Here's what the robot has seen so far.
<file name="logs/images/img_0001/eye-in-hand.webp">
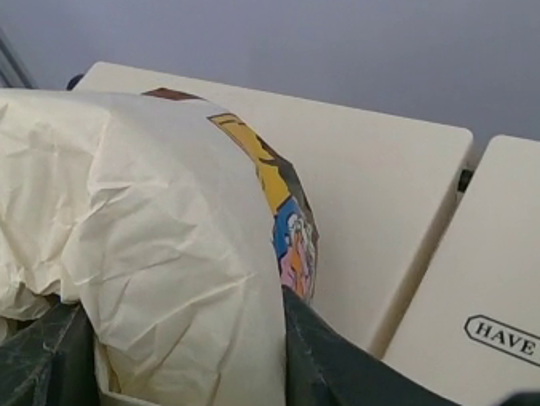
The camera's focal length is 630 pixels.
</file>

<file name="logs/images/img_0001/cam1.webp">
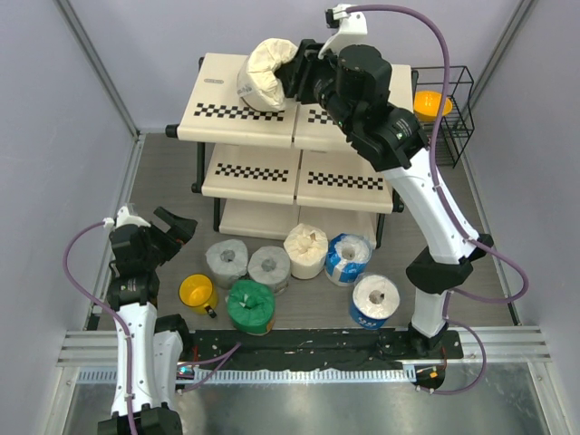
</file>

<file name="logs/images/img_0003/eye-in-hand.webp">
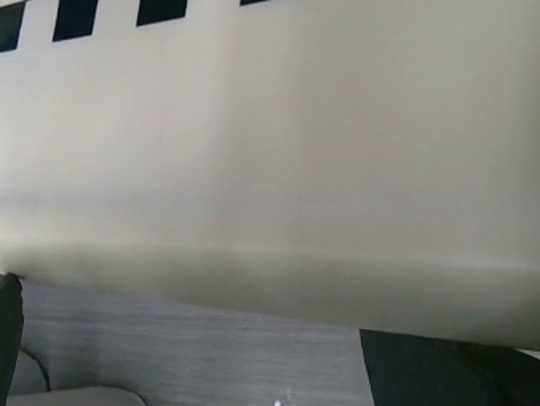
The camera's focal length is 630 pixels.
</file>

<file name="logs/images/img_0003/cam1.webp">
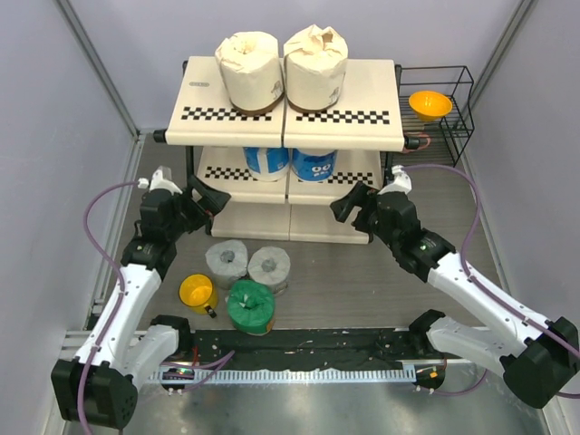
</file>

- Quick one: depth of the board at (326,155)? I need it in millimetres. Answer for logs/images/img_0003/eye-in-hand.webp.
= 96
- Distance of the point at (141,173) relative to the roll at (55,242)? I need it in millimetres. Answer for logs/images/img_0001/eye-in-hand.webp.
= 21
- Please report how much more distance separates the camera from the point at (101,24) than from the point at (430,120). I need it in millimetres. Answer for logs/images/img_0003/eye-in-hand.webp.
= 34
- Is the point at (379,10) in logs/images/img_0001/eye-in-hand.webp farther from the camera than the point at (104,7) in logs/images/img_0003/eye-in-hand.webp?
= yes
